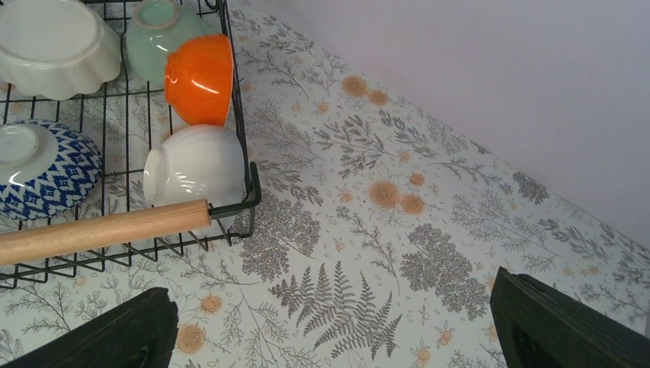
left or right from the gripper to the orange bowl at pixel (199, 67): left
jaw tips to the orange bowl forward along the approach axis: 29.4 cm
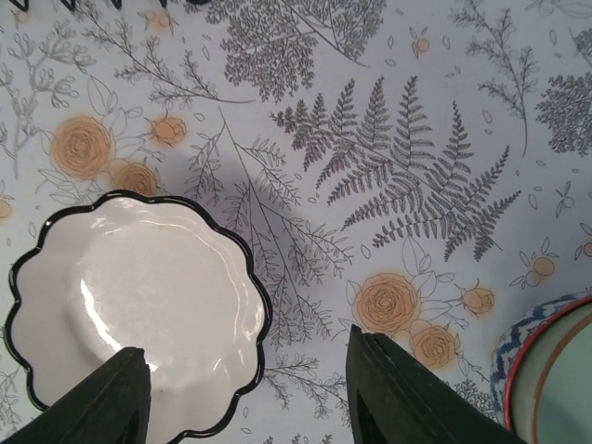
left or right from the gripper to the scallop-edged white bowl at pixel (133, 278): left
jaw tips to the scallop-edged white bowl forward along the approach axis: 13.7 cm
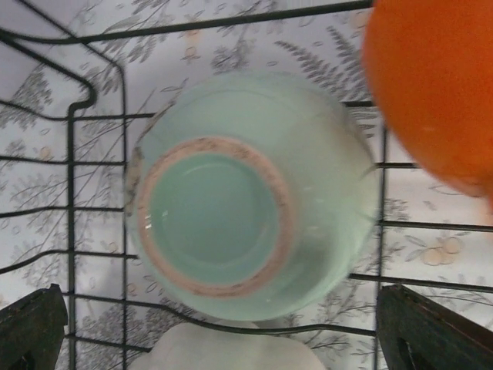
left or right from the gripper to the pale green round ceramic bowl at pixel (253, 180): right
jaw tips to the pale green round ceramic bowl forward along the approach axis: 2.3 cm
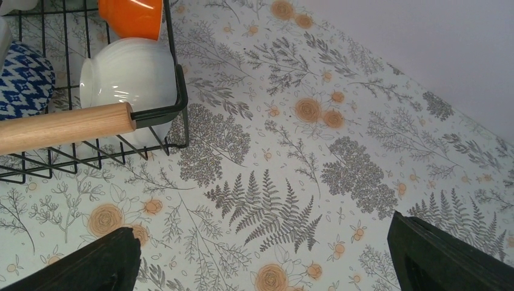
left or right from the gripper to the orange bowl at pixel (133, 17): left
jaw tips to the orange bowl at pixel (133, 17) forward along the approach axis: 24.3 cm
